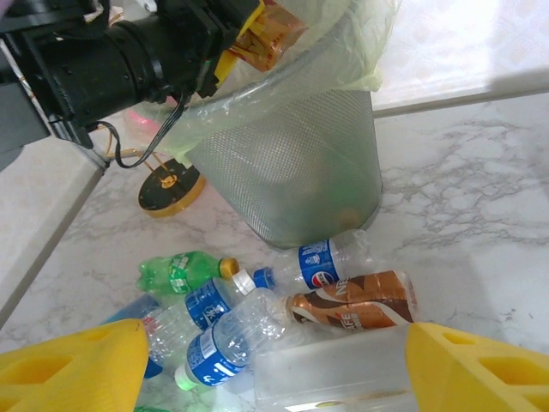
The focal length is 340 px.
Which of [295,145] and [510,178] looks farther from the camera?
[510,178]

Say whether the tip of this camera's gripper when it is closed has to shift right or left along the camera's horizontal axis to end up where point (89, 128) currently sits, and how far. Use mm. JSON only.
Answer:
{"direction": "left", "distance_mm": 130}

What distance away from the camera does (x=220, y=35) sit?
0.260m

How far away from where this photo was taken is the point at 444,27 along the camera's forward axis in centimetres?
48.7

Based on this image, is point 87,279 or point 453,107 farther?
point 87,279

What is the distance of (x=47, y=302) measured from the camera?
64.3 cm

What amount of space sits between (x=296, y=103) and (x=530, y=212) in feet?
1.076

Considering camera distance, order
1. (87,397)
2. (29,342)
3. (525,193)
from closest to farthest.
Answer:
(87,397) < (525,193) < (29,342)

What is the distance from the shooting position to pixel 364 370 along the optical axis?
32.4 cm

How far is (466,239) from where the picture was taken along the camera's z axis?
413 mm

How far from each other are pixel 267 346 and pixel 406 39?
0.483 m

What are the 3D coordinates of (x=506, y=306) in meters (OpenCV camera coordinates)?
(0.246, 0.104, 0.353)

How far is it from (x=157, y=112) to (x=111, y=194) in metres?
0.581

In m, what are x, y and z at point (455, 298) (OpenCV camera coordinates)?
(0.204, 0.101, 0.377)

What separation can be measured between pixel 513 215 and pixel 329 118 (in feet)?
0.897

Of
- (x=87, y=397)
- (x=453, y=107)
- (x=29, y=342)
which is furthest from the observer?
(x=29, y=342)

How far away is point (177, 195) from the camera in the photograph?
2.157 ft

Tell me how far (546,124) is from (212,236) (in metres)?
0.529

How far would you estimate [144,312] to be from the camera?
47.0cm

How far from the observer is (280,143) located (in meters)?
0.313

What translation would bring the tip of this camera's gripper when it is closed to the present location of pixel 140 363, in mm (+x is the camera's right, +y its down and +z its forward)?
(-37, 6, -3)

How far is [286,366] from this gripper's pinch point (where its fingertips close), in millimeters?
291

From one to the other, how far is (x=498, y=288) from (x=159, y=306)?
42.5cm

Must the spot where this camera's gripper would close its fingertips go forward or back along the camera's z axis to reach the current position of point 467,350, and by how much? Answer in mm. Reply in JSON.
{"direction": "back", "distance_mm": 20}

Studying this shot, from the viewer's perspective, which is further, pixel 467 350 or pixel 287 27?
pixel 287 27

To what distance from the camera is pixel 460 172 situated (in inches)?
18.66

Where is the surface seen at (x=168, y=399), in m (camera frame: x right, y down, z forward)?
(-0.136, 0.246, 0.432)
